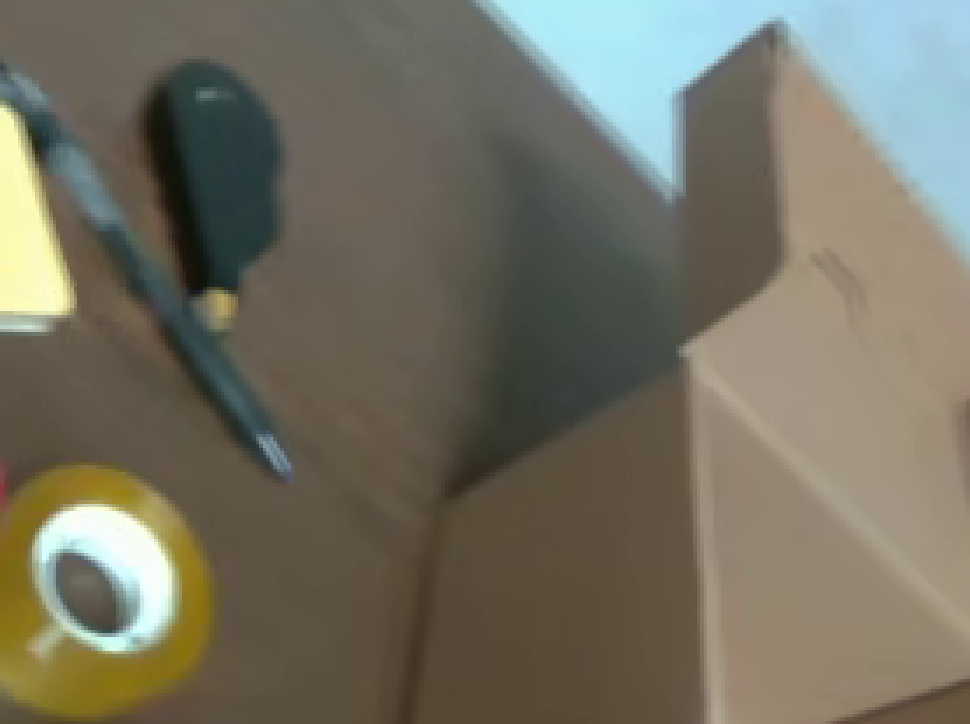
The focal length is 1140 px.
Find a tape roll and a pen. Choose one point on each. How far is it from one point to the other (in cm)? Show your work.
Tape roll: at (82, 666), depth ≈ 24.6 cm
Pen: at (5, 82), depth ≈ 30.7 cm
Difference across the image ≈ 15.5 cm
Depth difference = 30.7 - 24.6 = 6.1 cm
Straight-line distance = sqrt(difference across the image^2 + depth difference^2) = sqrt(15.5^2 + 6.1^2) = 16.7 cm
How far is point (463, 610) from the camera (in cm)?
33.8
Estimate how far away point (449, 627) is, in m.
0.338
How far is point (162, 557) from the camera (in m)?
0.269
